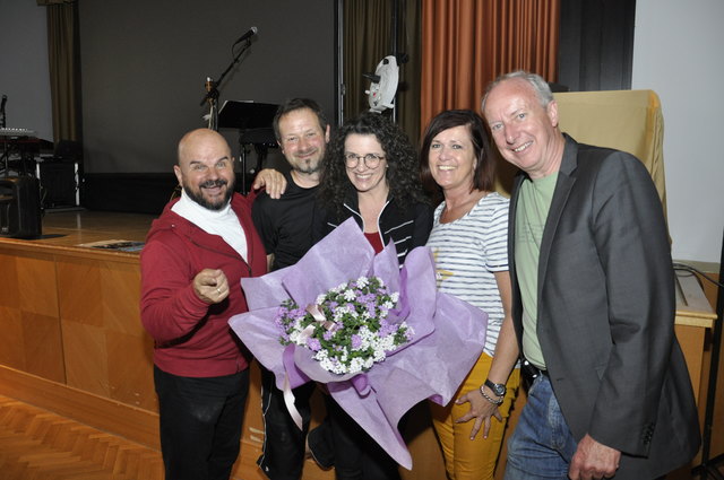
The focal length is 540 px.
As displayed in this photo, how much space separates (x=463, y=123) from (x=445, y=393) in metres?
0.81

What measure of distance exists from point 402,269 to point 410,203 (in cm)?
51

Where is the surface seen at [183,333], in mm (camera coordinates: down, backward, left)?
(278, -1605, 527)

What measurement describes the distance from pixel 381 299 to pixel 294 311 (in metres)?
0.21

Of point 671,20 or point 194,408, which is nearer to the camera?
point 194,408

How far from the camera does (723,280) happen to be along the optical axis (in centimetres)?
206

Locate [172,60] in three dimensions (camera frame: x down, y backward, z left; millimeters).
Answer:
(-2343, -7074, 2468)

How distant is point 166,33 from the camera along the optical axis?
7105 millimetres

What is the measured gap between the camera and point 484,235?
5.10 feet

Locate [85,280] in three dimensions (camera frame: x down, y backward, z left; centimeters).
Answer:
(23, -310, 158)

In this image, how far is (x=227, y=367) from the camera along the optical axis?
1890 mm

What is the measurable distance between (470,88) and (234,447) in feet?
8.77

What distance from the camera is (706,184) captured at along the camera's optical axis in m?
2.81

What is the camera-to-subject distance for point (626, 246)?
112 centimetres

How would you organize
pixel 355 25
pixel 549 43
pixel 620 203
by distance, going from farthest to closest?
pixel 355 25 > pixel 549 43 > pixel 620 203

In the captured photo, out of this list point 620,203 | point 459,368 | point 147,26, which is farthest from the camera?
point 147,26

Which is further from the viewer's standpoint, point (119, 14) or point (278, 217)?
point (119, 14)

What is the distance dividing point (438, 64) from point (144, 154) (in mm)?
5079

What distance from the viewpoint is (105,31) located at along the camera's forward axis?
25.3ft

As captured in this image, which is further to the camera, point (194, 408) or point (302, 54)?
point (302, 54)

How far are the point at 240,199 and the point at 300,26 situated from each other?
4487 millimetres

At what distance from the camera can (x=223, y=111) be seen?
16.0ft

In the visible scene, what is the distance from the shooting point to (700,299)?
1.86m
